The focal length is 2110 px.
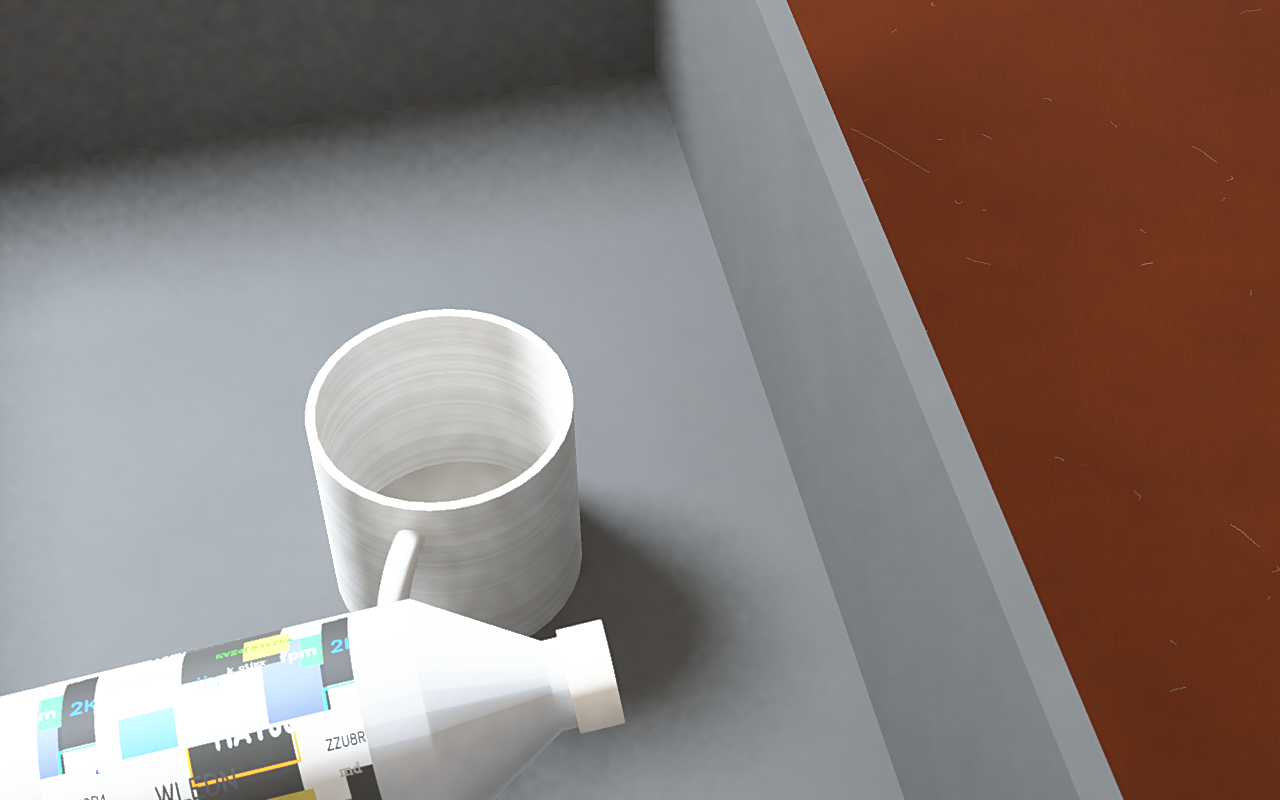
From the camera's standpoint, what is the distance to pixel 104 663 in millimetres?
751

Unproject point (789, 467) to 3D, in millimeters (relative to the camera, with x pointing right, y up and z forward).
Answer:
(57, -26, 806)

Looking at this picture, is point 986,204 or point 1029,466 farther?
point 986,204

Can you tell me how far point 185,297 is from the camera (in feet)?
2.86

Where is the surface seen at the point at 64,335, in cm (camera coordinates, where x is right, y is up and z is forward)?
(-23.4, 2.6, 85.8)

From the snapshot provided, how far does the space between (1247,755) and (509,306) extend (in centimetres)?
33.8

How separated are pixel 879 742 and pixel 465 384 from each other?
0.20 metres

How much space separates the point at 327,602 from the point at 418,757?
8.25 inches

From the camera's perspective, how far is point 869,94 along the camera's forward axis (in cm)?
95.4

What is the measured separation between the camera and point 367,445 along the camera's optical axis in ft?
2.54

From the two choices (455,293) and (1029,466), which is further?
(455,293)

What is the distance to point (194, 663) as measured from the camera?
22.93 inches

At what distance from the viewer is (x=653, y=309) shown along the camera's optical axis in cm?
86.3

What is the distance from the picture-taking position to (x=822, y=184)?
676mm

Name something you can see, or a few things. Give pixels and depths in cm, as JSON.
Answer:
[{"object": "mug", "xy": [449, 443], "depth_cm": 79.7}]

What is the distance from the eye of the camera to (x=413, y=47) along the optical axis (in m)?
0.92

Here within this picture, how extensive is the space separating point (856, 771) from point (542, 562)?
129 mm
